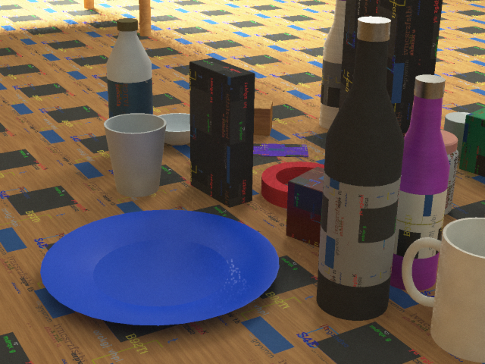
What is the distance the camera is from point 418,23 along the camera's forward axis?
1021mm

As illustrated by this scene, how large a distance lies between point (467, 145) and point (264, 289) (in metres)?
0.490

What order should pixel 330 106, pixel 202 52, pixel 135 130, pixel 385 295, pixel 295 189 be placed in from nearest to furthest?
pixel 385 295
pixel 295 189
pixel 135 130
pixel 330 106
pixel 202 52

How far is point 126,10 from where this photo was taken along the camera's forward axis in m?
2.253

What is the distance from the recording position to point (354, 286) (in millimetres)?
815

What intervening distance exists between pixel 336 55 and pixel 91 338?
0.703 meters

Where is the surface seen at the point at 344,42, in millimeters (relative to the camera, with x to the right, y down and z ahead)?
(151, -206, 1198)

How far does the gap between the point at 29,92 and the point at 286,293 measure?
85.2 cm

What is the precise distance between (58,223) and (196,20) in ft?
4.019

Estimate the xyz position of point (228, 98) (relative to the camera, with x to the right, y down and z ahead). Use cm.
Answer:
(-1.8, -10.4, 102.0)

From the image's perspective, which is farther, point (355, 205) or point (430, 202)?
point (430, 202)

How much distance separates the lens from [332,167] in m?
0.784

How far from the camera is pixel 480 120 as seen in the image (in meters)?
1.169

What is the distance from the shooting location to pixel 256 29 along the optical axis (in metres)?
2.068

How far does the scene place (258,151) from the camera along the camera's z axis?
1269mm

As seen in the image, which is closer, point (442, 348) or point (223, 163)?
point (442, 348)

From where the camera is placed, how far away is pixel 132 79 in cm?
116.9

